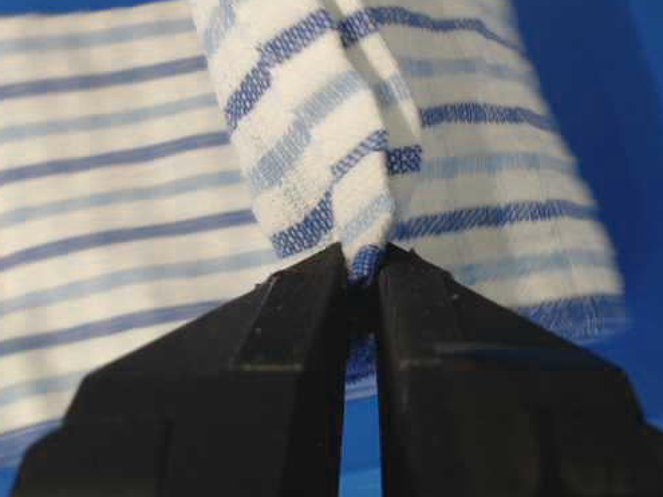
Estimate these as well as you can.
Looking through the camera, pixel <603, 217> is about 24.8cm away.
Measured point to point, pixel <63, 363> and pixel <30, 256> are 3.4cm apart.
Straight-line distance, pixel <603, 217> to pixel <95, 68>: 16.1cm.
Looking through the camera, pixel <30, 256> is about 26.0cm away.
Pixel <164, 193> has a depth from the camera of 26.0cm.
